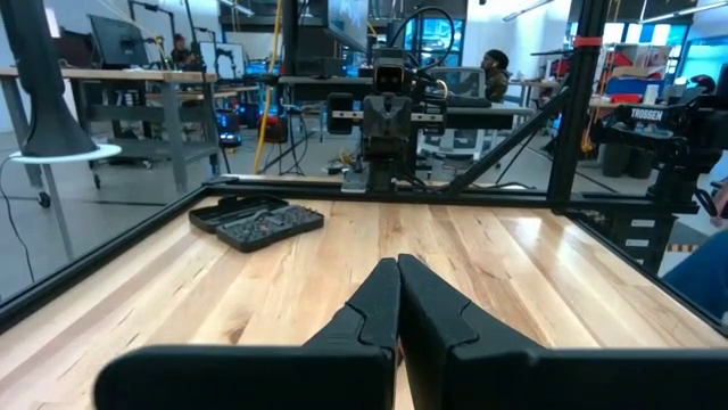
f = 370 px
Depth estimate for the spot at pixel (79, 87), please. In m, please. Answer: 3.178 m
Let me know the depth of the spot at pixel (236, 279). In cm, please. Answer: 48.5 cm
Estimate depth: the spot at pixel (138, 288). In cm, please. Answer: 45.9 cm
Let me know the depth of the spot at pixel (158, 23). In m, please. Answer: 3.870 m
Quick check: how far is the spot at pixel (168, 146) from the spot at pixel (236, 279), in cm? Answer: 291.0 cm
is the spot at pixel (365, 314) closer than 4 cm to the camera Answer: no
